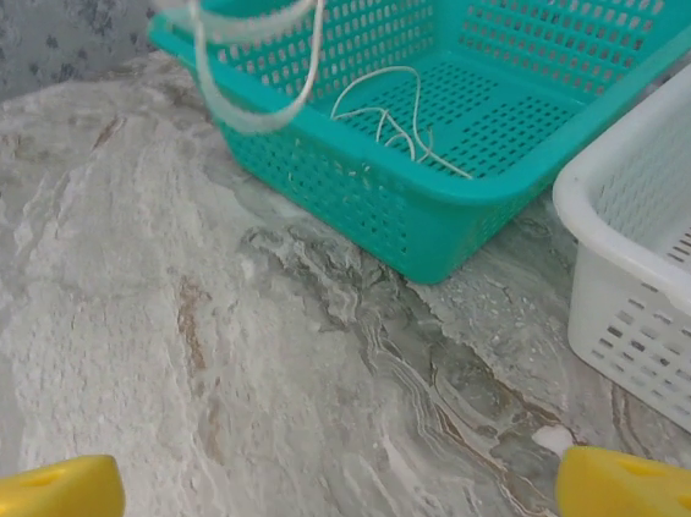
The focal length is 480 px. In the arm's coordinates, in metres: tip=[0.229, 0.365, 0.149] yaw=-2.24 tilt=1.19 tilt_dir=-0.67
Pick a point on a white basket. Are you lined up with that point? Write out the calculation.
White basket: pixel (641, 194)
Where the gripper would land if lowered vertically: below the picture
Gap right in the picture ≈ 0.171 m
Gap up in the picture ≈ 0.182 m
Picture right, in the arm's axes = (cos(yaw), sin(yaw)) = (cos(-2.24), sin(-2.24)) = (-0.620, -0.784)
Picture up, in the arm's axes = (-sin(yaw), cos(yaw)) = (0.784, -0.620)
Move = gap right * picture right + gap up * picture up = 0.171 * (-0.620, -0.784) + 0.182 * (0.784, -0.620) = (0.037, -0.247) m
Target = tip + move = (0.229, 0.365) + (0.037, -0.247) = (0.266, 0.118) m
Length of the move = sqrt(0.037^2 + (-0.247)^2) = 0.250 m
Lined up (within 0.02 m)? 0.250 >= 0.02, so no
